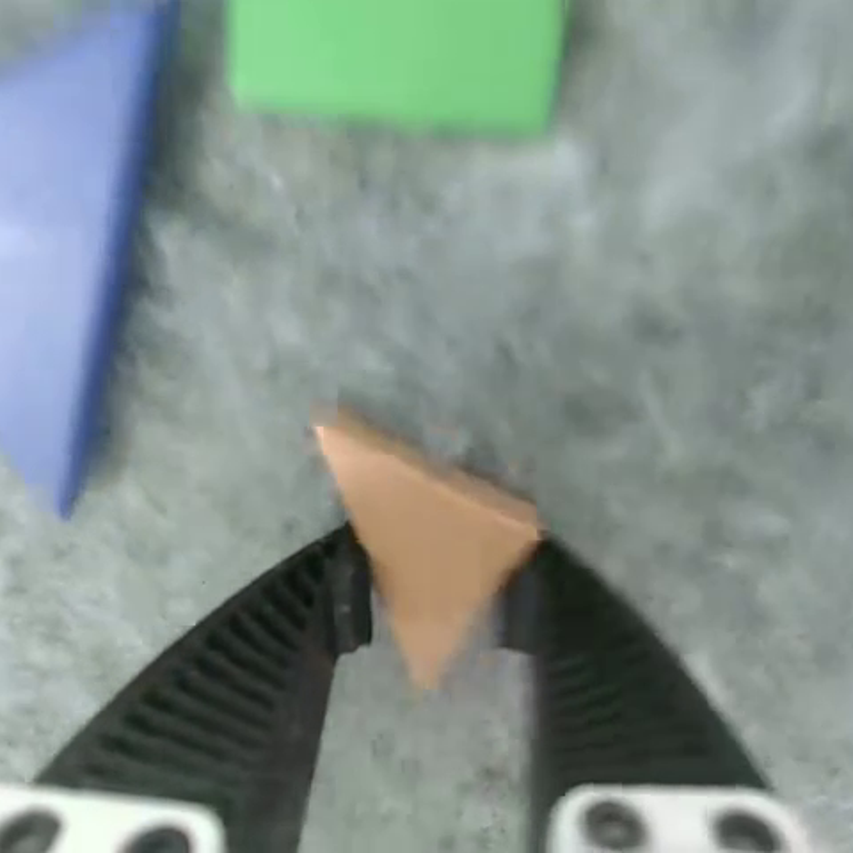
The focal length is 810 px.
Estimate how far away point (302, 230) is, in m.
0.105
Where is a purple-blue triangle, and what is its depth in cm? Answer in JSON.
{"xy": [25, 322], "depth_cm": 10.7}
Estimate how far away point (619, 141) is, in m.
0.101
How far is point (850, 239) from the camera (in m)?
0.106
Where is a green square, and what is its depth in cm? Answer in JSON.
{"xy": [395, 63], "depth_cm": 9.3}
